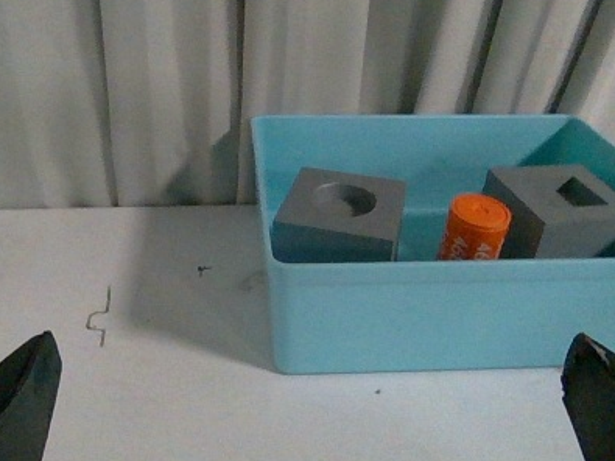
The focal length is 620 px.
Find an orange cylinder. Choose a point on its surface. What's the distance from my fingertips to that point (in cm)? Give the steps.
Where the fingertips would meet: pixel (297, 341), depth: about 10.2 cm
Orange cylinder: pixel (480, 217), depth: about 45.1 cm
Ahead = object depth - fingertip depth = 45.1 - 10.2 = 34.9 cm
Right of the fingertips: about 16.4 cm
Down from the fingertips: about -1.6 cm
Distance = sqrt(ahead^2 + right^2 + down^2) = sqrt(34.9^2 + 16.4^2 + (-1.6)^2) = 38.6 cm
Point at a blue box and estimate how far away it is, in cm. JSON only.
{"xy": [418, 310], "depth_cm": 40.4}
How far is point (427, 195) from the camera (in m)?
0.627
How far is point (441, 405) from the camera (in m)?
0.418
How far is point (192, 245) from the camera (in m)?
0.578
